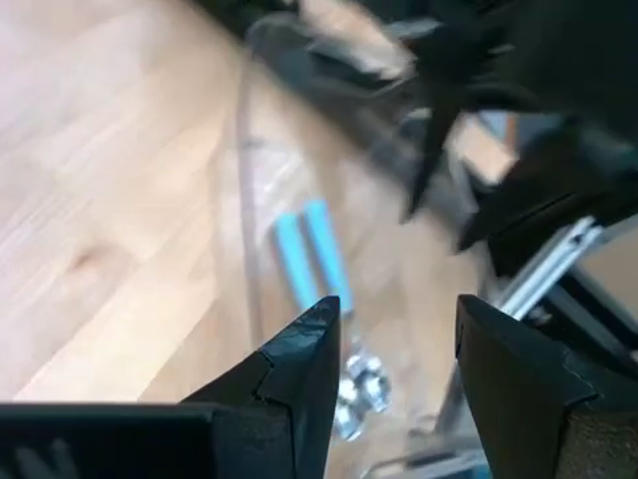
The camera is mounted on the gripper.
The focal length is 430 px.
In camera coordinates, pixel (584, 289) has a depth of 0.444 m.
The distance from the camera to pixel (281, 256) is 0.317 m.
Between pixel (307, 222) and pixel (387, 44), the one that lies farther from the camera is pixel (387, 44).
